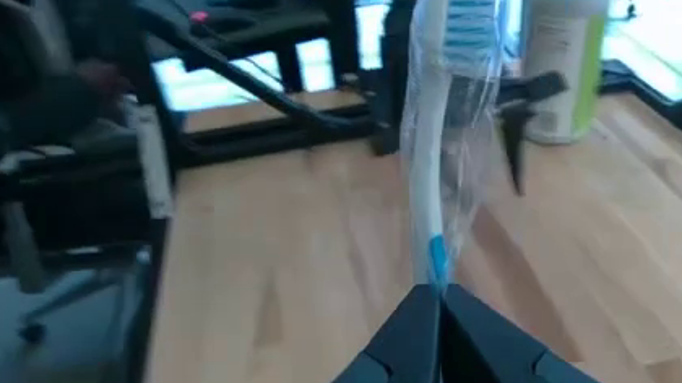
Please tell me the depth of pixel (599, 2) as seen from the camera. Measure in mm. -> Roughly 611 millimetres from the viewpoint.
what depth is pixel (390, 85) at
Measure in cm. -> Maybe 77.8 centimetres.
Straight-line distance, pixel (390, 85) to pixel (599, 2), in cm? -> It comes to 30.0 centimetres.
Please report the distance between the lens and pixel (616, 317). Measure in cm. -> It's roughly 48.3 centimetres from the lens.
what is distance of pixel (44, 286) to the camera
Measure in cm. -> Roughly 133.8 centimetres.
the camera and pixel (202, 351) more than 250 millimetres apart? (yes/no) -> Yes.
